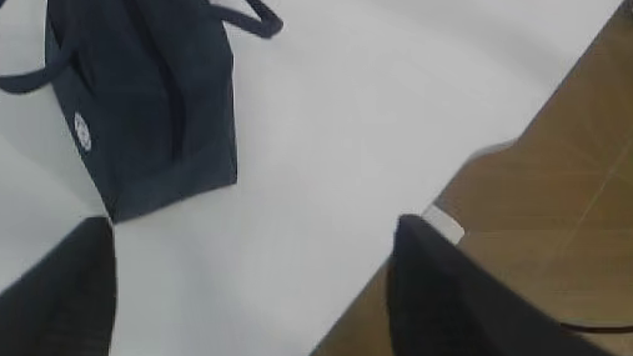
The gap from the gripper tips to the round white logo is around 0.439 m.
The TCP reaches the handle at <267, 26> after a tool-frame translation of 0.017 m right, 0.054 m down and 0.405 m forward.
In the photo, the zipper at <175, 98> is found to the left of the gripper.
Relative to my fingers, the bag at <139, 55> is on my left.
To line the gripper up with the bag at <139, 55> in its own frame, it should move 0.081 m left and 0.058 m down.
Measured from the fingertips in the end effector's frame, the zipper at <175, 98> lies 0.053 m left, 0.087 m down and 0.321 m forward.
